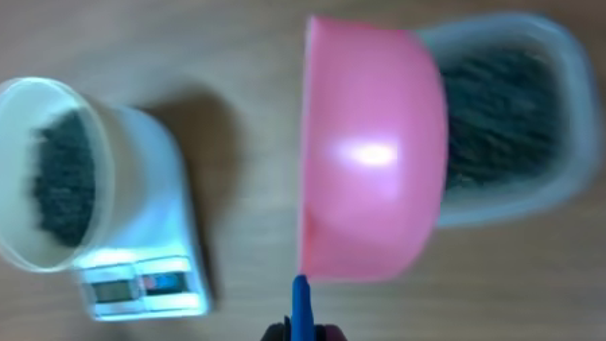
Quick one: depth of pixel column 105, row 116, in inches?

14.4 inches

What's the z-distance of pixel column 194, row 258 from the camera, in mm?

418 millimetres

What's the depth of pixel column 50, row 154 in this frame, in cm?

43.6 centimetres

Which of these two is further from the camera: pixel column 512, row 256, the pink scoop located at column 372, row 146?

pixel column 512, row 256

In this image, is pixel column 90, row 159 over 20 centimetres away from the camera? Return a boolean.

true

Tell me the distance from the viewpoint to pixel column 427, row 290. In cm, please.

35.2 centimetres

